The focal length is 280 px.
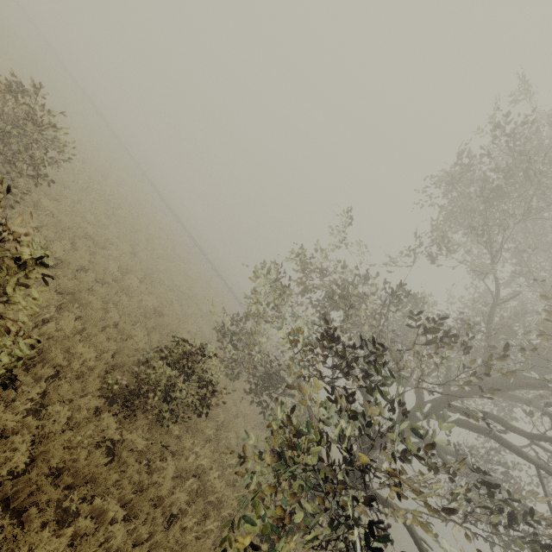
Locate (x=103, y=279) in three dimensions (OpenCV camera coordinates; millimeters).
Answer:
(-6458, 113, 10359)

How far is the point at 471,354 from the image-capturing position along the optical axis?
11.5 meters

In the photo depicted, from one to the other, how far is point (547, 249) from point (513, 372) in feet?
24.8

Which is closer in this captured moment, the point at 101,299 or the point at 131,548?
the point at 131,548

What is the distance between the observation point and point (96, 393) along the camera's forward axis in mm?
6590

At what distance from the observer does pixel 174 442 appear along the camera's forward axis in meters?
7.51

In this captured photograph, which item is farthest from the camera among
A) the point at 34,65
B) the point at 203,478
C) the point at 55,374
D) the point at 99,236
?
the point at 34,65

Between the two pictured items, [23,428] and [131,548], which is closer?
[23,428]

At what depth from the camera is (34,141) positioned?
7559 mm

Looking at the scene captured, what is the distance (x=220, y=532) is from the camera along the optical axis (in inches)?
300

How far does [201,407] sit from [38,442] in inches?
138

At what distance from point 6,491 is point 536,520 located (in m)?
8.40

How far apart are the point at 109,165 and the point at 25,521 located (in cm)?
2326

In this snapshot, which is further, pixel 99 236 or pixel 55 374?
pixel 99 236

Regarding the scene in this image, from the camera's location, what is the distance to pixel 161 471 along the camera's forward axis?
6.78 meters

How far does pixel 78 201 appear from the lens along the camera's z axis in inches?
504

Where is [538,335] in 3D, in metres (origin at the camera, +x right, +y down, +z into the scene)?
(4.93, 1.12, 5.18)

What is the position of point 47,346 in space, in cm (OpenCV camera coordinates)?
(-494, 152, 597)

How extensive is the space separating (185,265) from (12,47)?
18291 mm

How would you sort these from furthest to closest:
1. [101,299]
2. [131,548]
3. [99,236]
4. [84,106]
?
[84,106] → [99,236] → [101,299] → [131,548]

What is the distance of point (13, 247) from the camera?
11.2ft

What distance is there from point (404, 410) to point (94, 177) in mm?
19174

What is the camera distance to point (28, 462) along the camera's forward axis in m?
4.35
